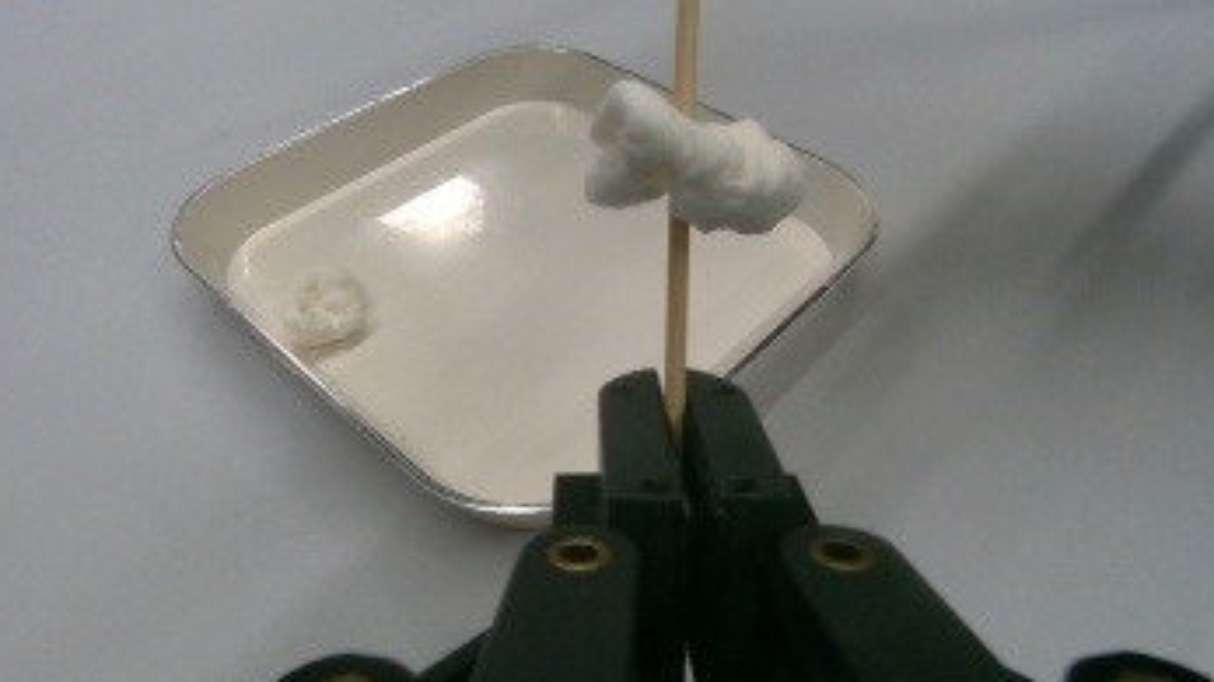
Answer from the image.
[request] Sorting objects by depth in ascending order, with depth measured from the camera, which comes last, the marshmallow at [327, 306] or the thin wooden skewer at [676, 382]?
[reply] the marshmallow
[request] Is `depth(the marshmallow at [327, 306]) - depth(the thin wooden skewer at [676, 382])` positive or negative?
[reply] positive
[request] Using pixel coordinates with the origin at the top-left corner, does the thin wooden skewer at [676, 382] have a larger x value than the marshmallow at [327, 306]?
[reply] yes
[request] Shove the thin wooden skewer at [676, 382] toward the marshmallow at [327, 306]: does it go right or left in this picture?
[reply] left
